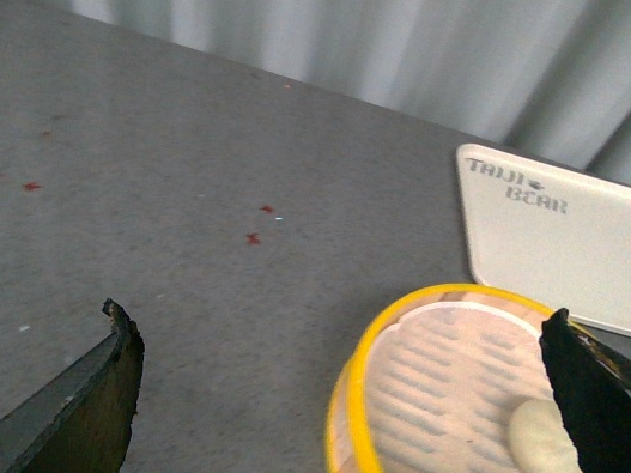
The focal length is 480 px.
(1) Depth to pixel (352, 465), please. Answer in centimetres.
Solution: roughly 26.3 cm
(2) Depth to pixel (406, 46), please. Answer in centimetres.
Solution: roughly 63.4 cm
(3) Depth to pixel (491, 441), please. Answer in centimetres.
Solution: roughly 32.5 cm
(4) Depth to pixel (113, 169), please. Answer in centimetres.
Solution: roughly 46.6 cm
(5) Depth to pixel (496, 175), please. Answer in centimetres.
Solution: roughly 63.8 cm
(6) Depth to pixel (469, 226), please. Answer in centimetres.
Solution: roughly 52.8 cm
